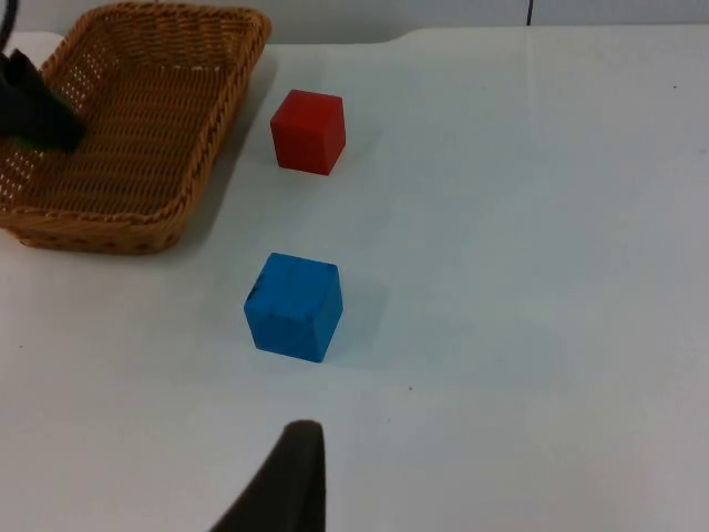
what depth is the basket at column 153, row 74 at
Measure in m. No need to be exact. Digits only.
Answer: 0.68
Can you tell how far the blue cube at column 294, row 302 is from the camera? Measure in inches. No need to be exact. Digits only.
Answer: 17
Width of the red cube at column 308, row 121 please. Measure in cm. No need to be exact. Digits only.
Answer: 7
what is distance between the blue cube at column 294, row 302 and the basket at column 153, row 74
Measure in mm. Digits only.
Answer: 371
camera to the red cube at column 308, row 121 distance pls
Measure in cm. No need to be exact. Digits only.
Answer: 55
